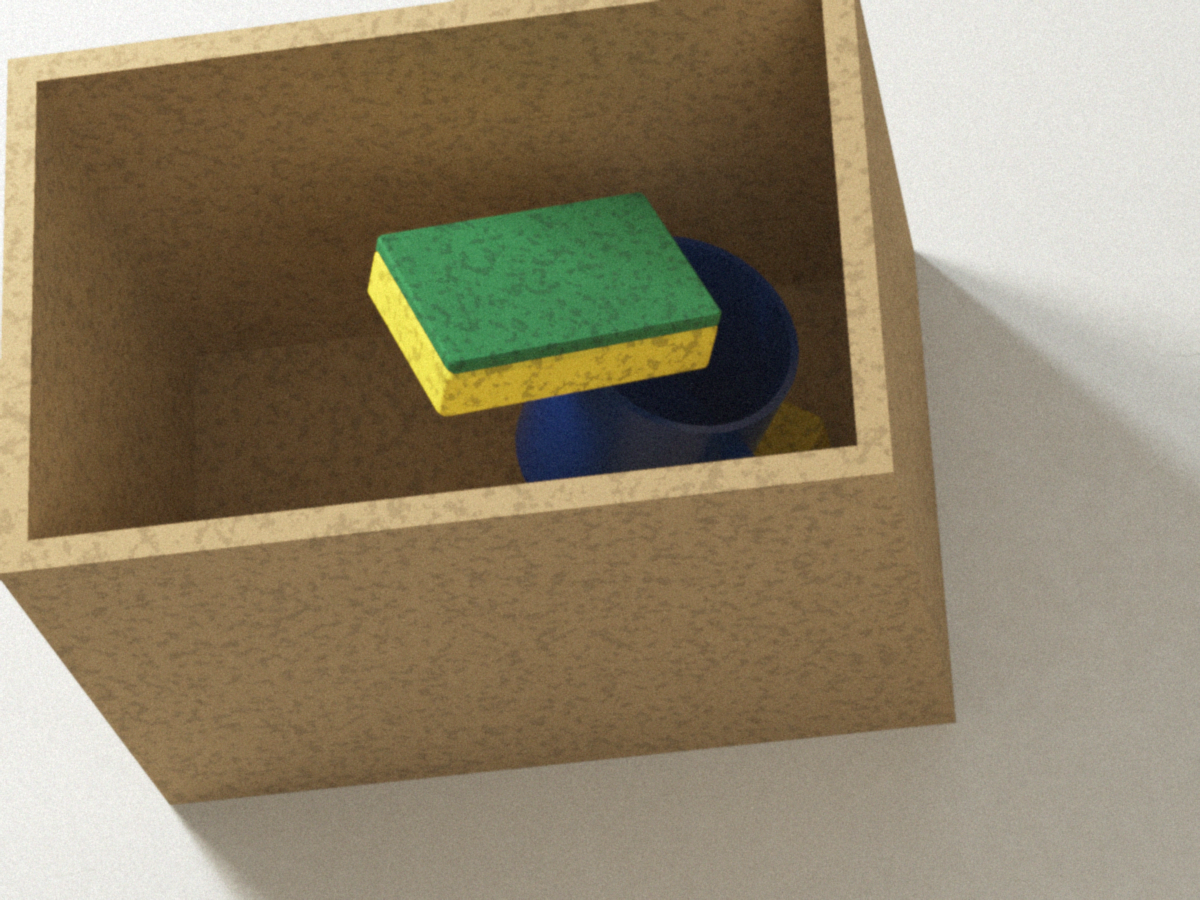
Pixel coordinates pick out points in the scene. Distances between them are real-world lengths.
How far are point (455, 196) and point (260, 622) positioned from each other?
0.678 feet

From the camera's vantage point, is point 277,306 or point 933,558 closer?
point 933,558

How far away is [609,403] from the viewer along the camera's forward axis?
4.699ft

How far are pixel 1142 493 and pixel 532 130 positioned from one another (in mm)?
270

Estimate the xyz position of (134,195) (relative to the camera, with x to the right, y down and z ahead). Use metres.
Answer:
(-0.172, -0.094, 1.514)

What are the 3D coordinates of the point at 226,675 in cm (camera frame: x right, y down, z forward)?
(-13.2, 8.0, 144.3)

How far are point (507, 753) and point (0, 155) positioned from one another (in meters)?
0.361

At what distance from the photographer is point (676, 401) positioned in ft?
5.030

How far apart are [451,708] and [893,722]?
0.165 metres

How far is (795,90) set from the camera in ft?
4.815

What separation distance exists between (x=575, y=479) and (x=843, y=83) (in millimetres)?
168

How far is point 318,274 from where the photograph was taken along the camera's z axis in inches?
62.02

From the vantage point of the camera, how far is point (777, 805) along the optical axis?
4.957ft

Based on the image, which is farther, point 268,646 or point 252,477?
point 252,477

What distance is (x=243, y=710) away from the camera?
1.472m

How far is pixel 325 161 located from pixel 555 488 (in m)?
0.219

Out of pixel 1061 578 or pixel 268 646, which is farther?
pixel 1061 578

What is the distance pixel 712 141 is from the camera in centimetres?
149.8

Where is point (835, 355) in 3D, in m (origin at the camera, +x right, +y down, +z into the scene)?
(0.091, -0.037, 1.583)

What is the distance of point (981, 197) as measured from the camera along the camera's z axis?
63.22 inches

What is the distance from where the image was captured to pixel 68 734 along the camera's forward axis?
157.3 centimetres
